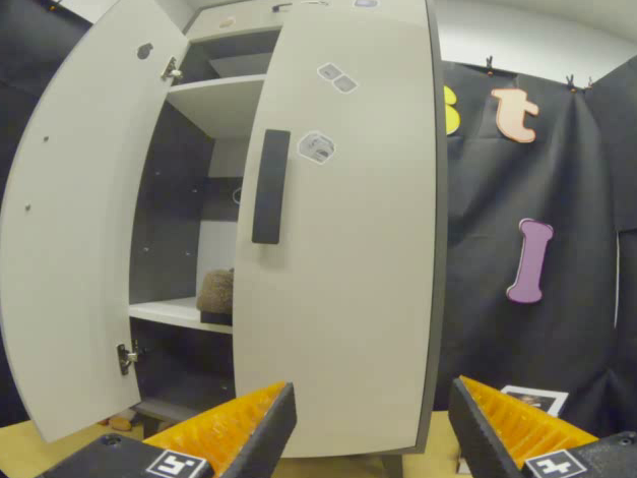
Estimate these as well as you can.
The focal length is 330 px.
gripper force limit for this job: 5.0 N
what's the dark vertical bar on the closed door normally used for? pulling the door open
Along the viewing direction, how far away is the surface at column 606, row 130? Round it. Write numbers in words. Twenty-nine inches.
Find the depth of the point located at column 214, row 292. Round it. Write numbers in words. Seventeen inches.
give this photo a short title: cabinet with one door open
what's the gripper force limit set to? 5.0 N
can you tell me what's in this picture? a gripper with orange fingers faces a pale cabinet with its left door open, next to a black curtain with colourful letters on it.
